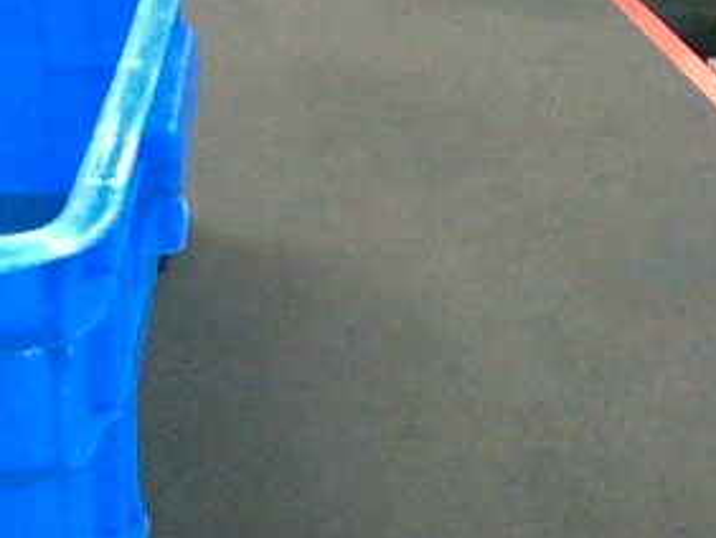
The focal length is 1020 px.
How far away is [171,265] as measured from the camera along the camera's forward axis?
54.5 centimetres

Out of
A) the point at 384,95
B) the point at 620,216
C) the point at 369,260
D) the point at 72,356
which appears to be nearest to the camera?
the point at 72,356

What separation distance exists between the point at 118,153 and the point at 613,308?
1.110 ft

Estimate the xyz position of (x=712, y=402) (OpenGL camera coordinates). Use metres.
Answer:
(0.157, -0.060, -0.483)

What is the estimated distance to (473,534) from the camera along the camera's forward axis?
39.8 cm

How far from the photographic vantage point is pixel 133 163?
0.909 ft

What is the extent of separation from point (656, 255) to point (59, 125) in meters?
0.343

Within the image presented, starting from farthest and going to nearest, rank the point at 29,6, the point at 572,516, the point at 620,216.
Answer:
the point at 620,216 > the point at 29,6 > the point at 572,516

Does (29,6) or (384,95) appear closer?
(29,6)

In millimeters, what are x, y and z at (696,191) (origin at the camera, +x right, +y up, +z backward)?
(213, 50, -682)

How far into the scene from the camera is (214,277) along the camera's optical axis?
54.1cm

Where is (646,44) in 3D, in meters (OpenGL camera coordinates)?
(0.248, 0.197, -0.927)

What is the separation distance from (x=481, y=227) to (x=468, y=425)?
7.44 inches

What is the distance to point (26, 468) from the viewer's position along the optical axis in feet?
0.898

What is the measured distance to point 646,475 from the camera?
17.21 inches

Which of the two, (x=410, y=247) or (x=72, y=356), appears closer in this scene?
(x=72, y=356)

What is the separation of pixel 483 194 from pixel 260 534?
0.328 m

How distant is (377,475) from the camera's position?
42.0 centimetres

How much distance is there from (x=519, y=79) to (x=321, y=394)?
1.483ft

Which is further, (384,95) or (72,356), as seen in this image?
(384,95)

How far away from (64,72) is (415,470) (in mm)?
280

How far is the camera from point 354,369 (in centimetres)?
48.1

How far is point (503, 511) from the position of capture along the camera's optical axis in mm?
410
